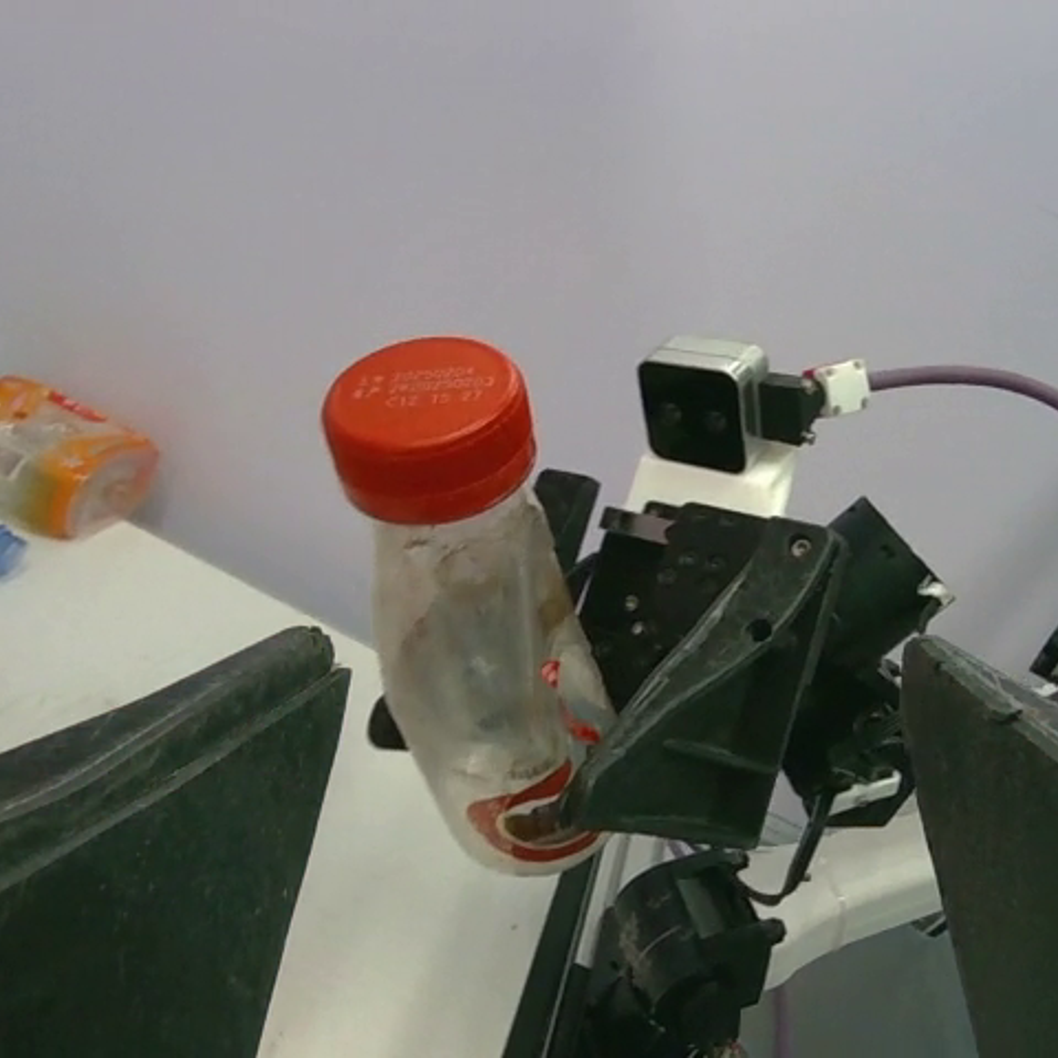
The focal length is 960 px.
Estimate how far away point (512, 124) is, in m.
0.688
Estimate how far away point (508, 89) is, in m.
0.680
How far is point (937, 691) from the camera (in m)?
0.129
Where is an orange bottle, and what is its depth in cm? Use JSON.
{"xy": [58, 463], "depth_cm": 70.4}
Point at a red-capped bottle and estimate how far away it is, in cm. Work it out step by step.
Position in the image: (486, 662)
Edge pixels: (376, 633), (566, 584)
Apparent size = √((566 − 376)² + (633 − 584)²) = 196 px
Real size ≈ 4.4 cm
Depth = focal length × real size ÷ apparent size = 960 × 4.4 ÷ 196 = 21.6 cm
